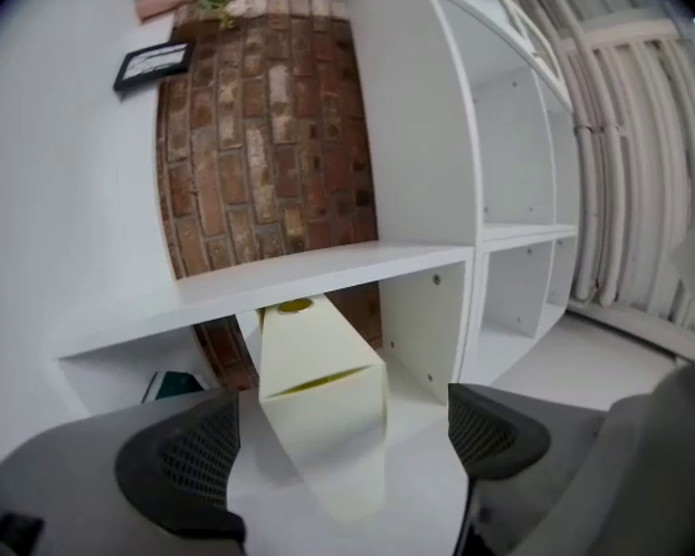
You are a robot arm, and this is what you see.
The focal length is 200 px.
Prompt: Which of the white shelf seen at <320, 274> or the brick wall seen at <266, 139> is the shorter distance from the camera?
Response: the white shelf

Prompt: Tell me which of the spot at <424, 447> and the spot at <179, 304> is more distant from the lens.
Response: the spot at <424, 447>

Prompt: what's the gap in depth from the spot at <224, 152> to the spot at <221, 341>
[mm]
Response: 82 millimeters

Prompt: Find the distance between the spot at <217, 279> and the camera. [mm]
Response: 235 millimeters

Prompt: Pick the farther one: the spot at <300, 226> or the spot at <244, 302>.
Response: the spot at <300, 226>

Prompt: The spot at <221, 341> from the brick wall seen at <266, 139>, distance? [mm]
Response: 512 millimeters

